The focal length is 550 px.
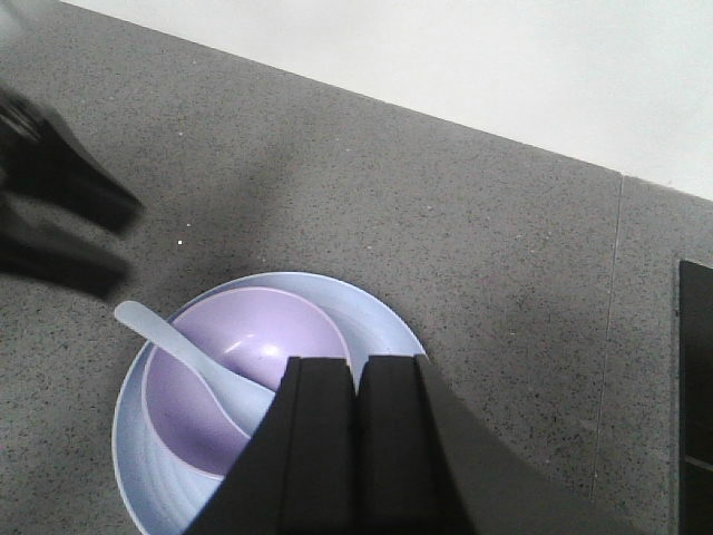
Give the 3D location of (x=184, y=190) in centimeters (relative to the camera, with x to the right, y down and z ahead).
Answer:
(-16.9, -6.1, 53.7)

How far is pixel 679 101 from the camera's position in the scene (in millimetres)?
531

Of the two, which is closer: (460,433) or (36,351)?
(460,433)

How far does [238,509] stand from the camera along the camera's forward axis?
0.231 feet

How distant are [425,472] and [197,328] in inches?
13.13

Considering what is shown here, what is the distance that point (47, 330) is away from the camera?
0.433 metres

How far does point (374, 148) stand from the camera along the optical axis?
1.964 ft

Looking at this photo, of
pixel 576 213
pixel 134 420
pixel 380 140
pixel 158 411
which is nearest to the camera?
pixel 158 411

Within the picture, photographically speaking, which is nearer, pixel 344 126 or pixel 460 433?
pixel 460 433

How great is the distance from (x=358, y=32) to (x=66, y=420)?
45.9 centimetres

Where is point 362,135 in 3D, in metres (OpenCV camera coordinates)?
(0.004, -0.130, 0.610)

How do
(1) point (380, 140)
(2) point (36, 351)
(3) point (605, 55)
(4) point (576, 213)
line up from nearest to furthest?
(2) point (36, 351) → (3) point (605, 55) → (4) point (576, 213) → (1) point (380, 140)

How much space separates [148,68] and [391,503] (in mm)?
673

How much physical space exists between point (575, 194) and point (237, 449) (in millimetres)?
415

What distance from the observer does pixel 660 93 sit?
0.532 metres

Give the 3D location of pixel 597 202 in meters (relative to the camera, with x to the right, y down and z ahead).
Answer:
(0.245, -0.053, 0.577)

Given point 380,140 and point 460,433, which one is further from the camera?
point 380,140

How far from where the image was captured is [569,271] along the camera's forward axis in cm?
51.7

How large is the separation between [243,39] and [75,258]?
0.493 meters

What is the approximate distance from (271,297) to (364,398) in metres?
0.312

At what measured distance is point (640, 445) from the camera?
42.0cm

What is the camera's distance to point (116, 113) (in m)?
0.596

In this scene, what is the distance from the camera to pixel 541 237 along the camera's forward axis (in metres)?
0.539
